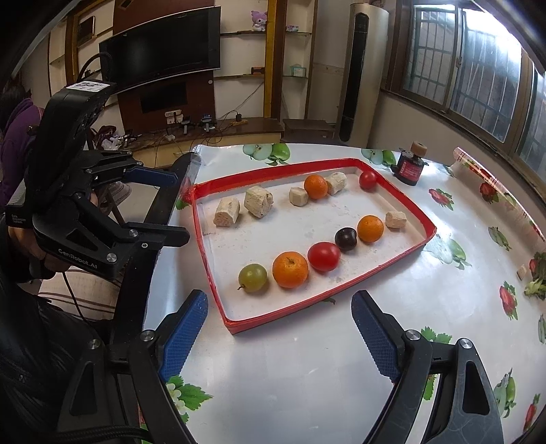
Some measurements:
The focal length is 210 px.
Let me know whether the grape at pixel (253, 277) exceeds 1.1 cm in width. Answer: yes
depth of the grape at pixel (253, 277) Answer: 0.187 m
